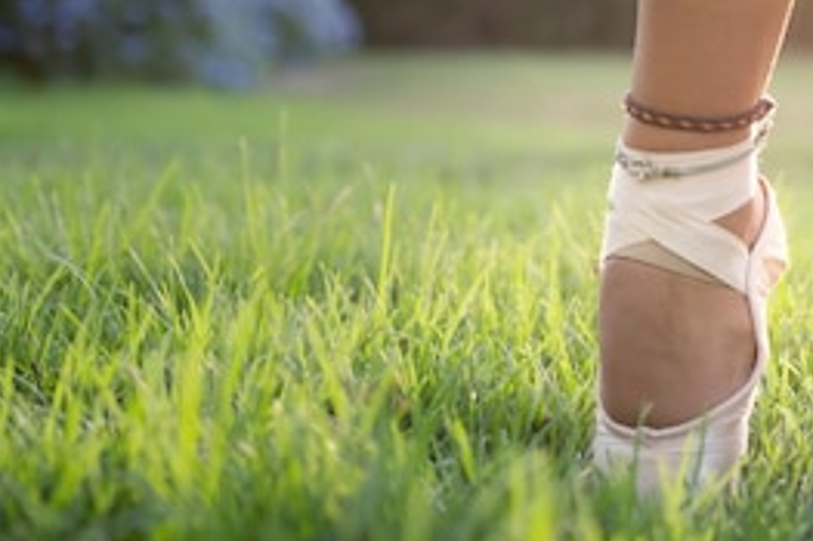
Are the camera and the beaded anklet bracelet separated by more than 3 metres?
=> no
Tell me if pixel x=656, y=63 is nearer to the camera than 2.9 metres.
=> yes
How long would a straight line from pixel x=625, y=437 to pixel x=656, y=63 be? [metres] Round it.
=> Around 0.2 metres.
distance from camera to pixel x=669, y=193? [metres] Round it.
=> Maybe 1.2 metres.
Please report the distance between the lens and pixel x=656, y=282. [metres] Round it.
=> It's 1.2 metres away.
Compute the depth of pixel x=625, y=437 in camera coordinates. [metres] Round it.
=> About 1.2 metres from the camera.
